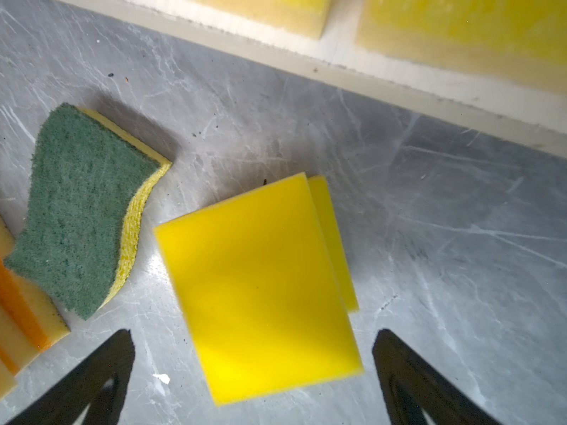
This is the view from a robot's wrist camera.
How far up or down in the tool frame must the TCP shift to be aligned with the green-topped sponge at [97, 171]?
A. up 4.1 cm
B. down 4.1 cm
A.
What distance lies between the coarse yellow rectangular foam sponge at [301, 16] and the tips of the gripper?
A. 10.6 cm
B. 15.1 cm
A.
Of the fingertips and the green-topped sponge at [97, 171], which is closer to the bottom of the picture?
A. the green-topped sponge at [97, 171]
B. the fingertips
B.
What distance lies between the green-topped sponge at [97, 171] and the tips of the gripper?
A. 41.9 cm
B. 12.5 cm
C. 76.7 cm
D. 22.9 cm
B.
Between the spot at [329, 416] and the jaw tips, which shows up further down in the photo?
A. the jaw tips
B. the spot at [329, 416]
B.
